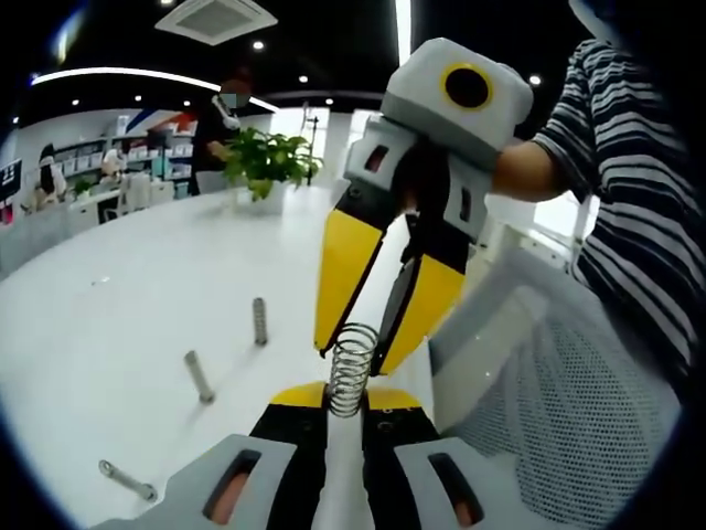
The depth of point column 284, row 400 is 8.2 centimetres.
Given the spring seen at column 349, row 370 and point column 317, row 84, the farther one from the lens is point column 317, row 84.
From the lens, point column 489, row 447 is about 14.0 centimetres away.
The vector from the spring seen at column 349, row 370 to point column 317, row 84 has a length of 503.5 centimetres.
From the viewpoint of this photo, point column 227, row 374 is 19.4 centimetres away.
